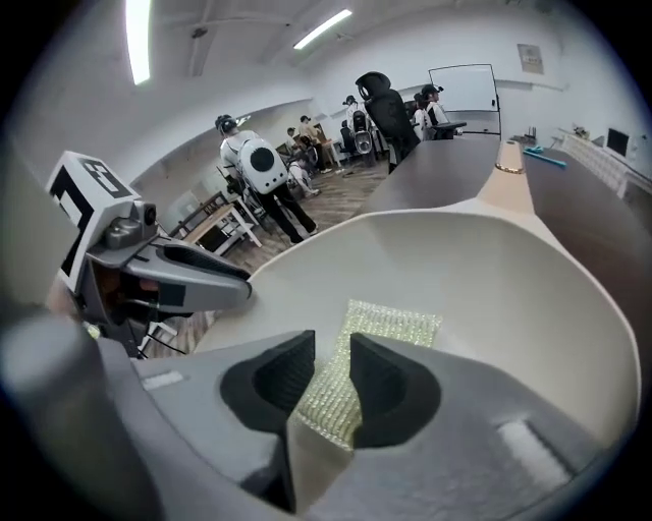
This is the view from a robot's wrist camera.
The range offset of the spot at (238, 207) beyond the spot at (335, 342) is 107.8 inches.
The range offset of the spot at (401, 134) beyond the spot at (259, 336) is 28.7 inches.
The range offset of the spot at (208, 157) beyond the spot at (386, 280) is 113.2 inches.
Looking through the camera, the spot at (252, 225) is about 114.4 inches away.
A string stretched from the spot at (208, 157) to the spot at (401, 134) would measure 181.7 inches.
